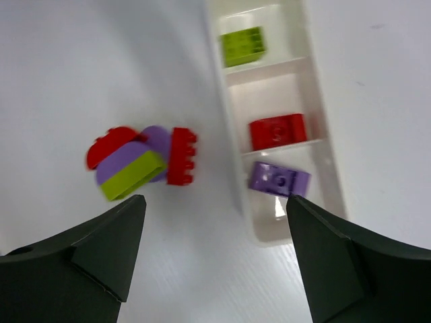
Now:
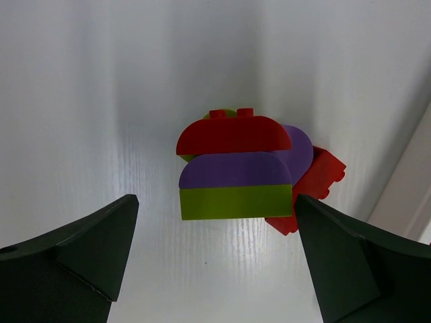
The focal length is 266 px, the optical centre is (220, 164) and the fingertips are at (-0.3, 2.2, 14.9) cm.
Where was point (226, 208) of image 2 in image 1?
[124, 183]
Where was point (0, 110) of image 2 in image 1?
out of view
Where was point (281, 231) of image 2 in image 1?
[177, 184]
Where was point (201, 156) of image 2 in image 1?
[100, 163]
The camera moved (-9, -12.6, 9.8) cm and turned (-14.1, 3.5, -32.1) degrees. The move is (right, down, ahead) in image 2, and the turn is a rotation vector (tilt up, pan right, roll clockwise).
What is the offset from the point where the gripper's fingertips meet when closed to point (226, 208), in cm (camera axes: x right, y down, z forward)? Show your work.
Match in image 1: (124, 183)
Lens distortion: small
Corrected for the turn = (124, 183) rotated by (14.1, -3.5, 32.1) degrees = (125, 58)
Disparity in y = 58 − 208 = -150 px
Pixels from centre = 58 − 164 = -106 px
Depth = (focal length × move down − pixels from centre × move ahead) ÷ disparity = (266 × (-12.6) − (-106) × 9.8) ÷ (-150) = (-3351.6 − (-1038.8)) ÷ (-150) = -2312.8 ÷ (-150) = 15.4 cm
Right of the camera = (x − centre x) × depth ÷ focal length = (226 − 220) × 15.4 ÷ 266 = 0.3 cm
Down from the camera = (y − centre y) × depth ÷ focal length = (208 − 164) × 15.4 ÷ 266 = 2.5 cm
From the fingertips = (right, down, depth) − fingertips = (0.3, 2.5, 15.4) − (-0.3, 2.2, 14.9) = (0.6, 0.3, 0.5) cm
Between the fingers? yes
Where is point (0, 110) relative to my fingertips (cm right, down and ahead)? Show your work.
Match in image 1: out of view, so can't triangulate
Depth by eye ≈ 21.0 cm
Right of the camera ≈ -17.6 cm
Down from the camera ≈ -4.4 cm
From the fingertips = (right, down, depth) − fingertips = (-17.6, -4.4, 21.0) − (-0.3, 2.2, 14.9) = (-17.3, -6.6, 6.1) cm
Between the fingers? no
